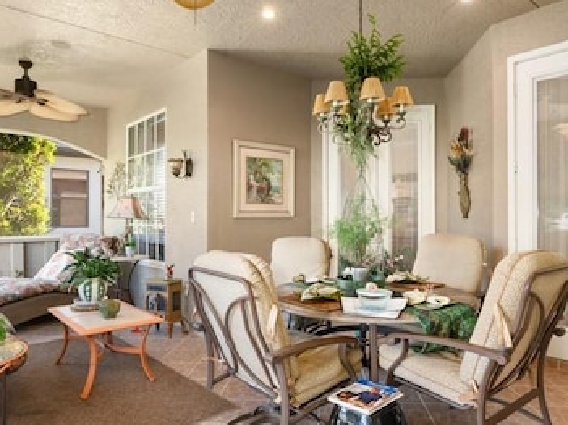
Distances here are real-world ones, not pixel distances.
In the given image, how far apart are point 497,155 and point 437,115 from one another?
147 centimetres

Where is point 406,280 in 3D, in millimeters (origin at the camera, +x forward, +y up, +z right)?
(2818, -461, 850)

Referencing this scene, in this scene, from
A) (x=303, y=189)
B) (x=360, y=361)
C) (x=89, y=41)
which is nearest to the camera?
(x=360, y=361)

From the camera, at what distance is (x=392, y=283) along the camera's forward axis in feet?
9.05

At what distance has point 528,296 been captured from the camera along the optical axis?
174cm

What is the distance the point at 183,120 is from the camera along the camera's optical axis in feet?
15.8

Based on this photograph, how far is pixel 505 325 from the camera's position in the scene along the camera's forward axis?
5.67ft

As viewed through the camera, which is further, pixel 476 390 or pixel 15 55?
pixel 15 55

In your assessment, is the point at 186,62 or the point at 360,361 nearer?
the point at 360,361

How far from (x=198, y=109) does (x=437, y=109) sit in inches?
110

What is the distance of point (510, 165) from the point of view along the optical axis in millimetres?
3488

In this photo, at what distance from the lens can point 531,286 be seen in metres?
1.75

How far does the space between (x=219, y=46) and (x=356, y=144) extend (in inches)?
81.0

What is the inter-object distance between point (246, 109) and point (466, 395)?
3665 millimetres

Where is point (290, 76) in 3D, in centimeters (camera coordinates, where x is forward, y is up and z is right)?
(504, 165, 10)

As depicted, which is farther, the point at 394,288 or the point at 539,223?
the point at 539,223

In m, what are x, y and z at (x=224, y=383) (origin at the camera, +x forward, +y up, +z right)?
(3.11, -1.25, -0.42)

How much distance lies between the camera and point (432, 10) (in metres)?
3.39

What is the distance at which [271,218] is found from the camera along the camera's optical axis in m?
4.91

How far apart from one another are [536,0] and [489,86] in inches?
30.1

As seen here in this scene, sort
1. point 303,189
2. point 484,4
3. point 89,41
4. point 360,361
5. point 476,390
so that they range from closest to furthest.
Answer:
point 476,390 < point 360,361 < point 484,4 < point 89,41 < point 303,189

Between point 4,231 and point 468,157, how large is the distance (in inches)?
288

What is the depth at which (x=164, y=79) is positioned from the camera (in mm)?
5209
